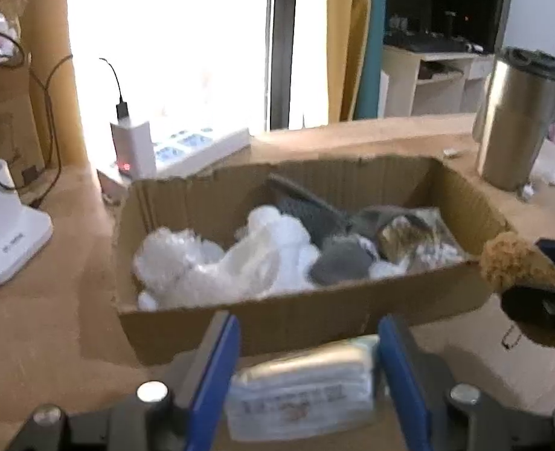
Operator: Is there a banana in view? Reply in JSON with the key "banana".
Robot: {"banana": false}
Operator: What distance separates the plush at (520, 270) from the camera in cm?
Robot: 13.8 centimeters
Operator: The cardboard box at (309, 318) — depth in cm?
Robot: 20.2 centimeters
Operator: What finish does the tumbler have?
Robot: Shiny, smooth metal
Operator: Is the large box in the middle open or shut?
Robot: The large box in the middle is open at the top.
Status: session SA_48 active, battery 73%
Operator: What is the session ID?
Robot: The session ID is SA_48.
